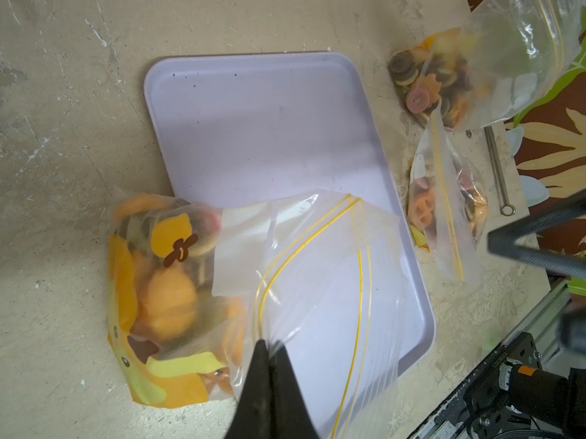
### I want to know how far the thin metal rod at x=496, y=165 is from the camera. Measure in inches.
19.6 in.

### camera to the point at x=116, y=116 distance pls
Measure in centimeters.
20.2 cm.

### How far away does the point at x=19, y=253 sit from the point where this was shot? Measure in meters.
0.162 m.

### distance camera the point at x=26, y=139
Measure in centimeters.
17.0 cm.

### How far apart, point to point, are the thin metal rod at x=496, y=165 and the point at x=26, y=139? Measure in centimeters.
67.0 cm.

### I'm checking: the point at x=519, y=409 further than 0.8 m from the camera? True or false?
False.

